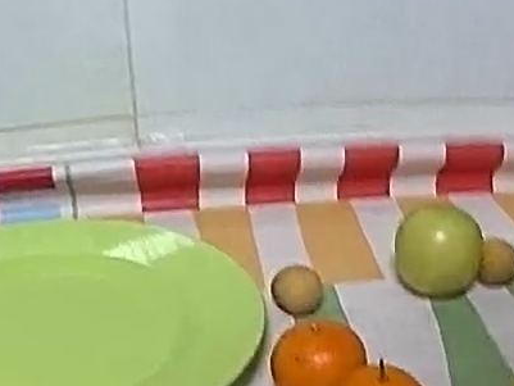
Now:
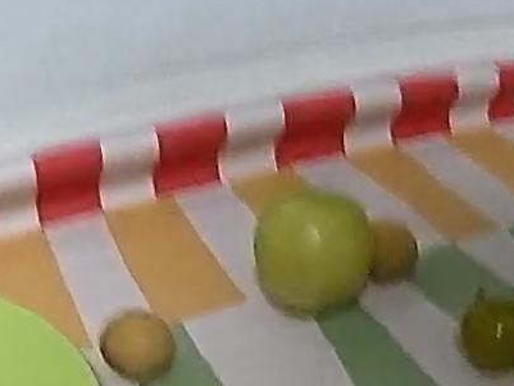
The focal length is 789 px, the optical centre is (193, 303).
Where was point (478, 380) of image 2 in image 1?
out of view
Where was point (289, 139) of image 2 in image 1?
[448, 172]
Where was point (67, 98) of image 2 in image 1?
[283, 112]
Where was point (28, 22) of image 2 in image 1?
[259, 49]
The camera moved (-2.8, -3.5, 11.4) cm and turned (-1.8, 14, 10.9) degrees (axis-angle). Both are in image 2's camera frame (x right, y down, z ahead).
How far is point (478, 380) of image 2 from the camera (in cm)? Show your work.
Same point in image 1: out of view, so can't triangulate
Estimated depth ≈ 27.3 cm
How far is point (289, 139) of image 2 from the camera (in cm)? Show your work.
Same point in image 1: (448, 172)
Lens distortion: too large to triangulate
Estimated depth ≈ 42.0 cm
